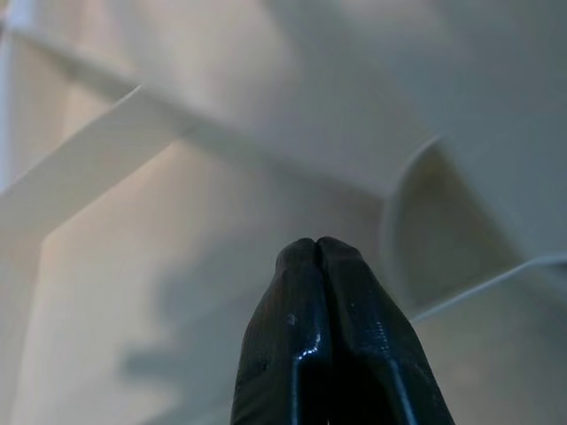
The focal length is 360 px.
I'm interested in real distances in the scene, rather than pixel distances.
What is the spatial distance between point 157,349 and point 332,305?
7.6 centimetres

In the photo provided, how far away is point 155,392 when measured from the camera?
0.114 metres

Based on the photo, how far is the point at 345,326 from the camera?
2.57 inches

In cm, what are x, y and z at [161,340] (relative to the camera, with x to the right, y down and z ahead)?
(-4.2, 4.2, 11.8)

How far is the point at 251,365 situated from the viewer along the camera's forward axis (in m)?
0.064

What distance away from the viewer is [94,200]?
14.3cm

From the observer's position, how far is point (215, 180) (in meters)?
0.129

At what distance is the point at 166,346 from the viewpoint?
11.7cm

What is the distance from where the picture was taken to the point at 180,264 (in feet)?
0.409

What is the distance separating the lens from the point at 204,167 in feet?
0.431

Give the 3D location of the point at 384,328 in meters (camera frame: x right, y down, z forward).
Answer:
(0.017, 0.020, 0.061)

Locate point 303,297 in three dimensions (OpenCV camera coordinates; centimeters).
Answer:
(0.3, 1.5, 6.2)

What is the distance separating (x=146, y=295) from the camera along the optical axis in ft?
0.413
